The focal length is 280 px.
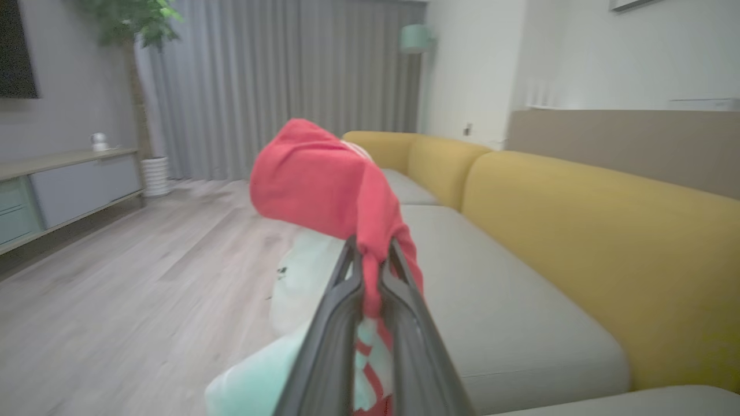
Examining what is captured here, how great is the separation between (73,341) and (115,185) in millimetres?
1530

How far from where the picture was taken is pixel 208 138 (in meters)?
3.338

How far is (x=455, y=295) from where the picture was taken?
2.491 ft

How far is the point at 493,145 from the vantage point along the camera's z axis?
6.109ft

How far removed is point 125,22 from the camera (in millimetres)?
2130

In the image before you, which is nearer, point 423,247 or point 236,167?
point 423,247

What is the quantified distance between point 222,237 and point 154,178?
4.513 ft

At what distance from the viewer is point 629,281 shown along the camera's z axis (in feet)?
2.236

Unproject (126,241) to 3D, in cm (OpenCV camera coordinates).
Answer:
(-158.0, 13.6, 177.8)

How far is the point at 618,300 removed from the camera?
70.6 centimetres

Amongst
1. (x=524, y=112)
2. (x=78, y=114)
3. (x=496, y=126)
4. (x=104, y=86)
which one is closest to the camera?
(x=524, y=112)

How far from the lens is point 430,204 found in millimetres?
1633

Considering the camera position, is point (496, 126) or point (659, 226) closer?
point (659, 226)

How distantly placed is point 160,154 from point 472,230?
3.429m

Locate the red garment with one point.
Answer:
(311, 179)

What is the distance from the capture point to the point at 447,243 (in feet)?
3.582

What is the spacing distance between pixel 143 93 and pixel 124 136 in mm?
451

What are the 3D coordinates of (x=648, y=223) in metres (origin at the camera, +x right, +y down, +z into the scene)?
(0.669, 0.006, 0.655)
